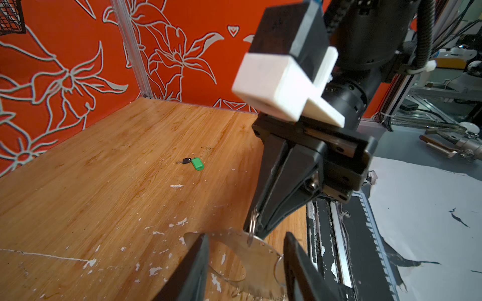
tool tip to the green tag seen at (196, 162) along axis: 13 in.
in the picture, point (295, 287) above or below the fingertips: Below.
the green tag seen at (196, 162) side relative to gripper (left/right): Left.
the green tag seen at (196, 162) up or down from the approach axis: Down.
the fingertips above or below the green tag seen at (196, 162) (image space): Below.
